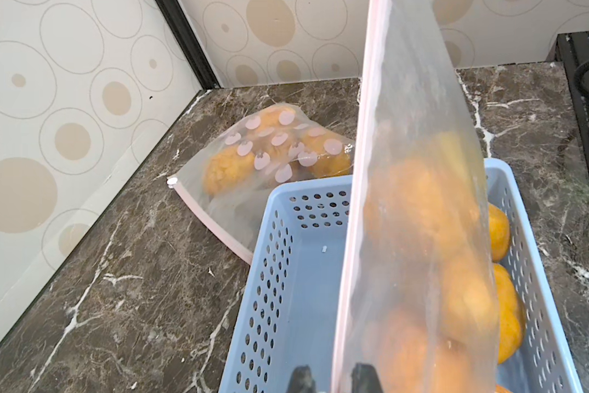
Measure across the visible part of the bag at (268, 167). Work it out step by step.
Real span ~ 20.1 cm
Edge pixels: (205, 224), (317, 123)
Apparent span = sqrt((317 - 205)**2 + (224 - 123)**2) = 151 px
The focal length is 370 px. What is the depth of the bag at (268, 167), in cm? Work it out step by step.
Depth = focal length * real span / apparent span = 370 * 20.1 / 151 = 49.3 cm
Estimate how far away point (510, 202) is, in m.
0.346
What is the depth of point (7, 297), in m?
0.536
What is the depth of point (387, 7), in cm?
14.6
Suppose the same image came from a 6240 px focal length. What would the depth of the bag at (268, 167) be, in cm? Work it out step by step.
Depth = focal length * real span / apparent span = 6240 * 20.1 / 151 = 830.6 cm
